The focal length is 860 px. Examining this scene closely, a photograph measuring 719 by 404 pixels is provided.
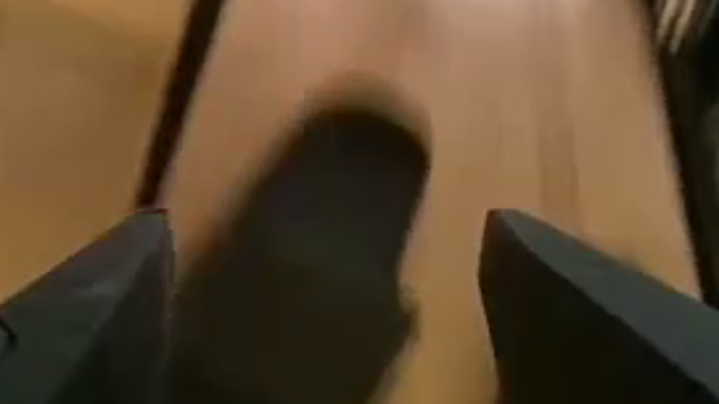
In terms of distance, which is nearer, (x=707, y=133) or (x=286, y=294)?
(x=286, y=294)

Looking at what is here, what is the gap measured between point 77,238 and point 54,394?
37.3 cm

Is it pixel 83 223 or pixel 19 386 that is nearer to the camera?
pixel 19 386

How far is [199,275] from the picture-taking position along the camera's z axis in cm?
38.8

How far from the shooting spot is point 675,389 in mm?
70

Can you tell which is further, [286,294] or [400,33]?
[400,33]

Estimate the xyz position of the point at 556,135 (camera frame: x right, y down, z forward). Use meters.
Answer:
(0.127, -0.045, 0.590)

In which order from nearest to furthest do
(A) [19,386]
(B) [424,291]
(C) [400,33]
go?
(A) [19,386] < (B) [424,291] < (C) [400,33]

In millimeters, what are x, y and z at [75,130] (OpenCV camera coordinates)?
(-156, -39, 453)

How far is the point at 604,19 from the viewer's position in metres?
0.695

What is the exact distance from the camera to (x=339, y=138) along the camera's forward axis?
480mm

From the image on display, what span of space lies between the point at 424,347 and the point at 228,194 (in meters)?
0.128

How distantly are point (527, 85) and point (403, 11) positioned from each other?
3.93 inches

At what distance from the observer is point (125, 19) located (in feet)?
1.688

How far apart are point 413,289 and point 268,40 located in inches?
7.39

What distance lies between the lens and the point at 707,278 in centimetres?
55.2

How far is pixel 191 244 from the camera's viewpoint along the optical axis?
0.436 m

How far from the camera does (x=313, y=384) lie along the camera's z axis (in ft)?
1.209

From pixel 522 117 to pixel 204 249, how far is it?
27.0 centimetres

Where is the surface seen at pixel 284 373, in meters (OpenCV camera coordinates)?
(-0.033, 0.071, 0.366)

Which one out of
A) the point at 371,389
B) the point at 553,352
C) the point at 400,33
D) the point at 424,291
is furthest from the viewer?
the point at 400,33

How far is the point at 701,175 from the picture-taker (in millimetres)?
613

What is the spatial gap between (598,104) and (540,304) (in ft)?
1.864
